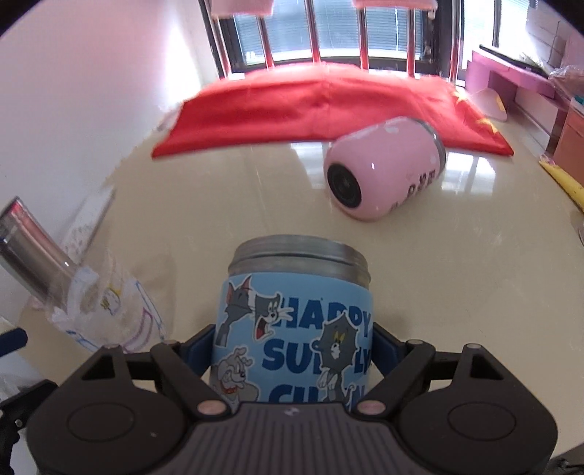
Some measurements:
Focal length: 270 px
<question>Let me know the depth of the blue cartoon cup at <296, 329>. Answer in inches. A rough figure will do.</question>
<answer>The blue cartoon cup at <296, 329> sits about 4in away.</answer>
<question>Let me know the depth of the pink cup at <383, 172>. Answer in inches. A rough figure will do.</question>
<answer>The pink cup at <383, 172> sits about 8in away.</answer>
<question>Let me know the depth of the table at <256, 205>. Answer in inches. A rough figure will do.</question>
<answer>The table at <256, 205> sits about 12in away.</answer>
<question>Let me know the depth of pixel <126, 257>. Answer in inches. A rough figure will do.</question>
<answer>Pixel <126, 257> sits about 11in away.</answer>
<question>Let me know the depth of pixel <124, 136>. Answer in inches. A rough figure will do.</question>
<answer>Pixel <124, 136> sits about 18in away.</answer>
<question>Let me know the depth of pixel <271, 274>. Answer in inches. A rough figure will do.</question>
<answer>Pixel <271, 274> sits about 4in away.</answer>
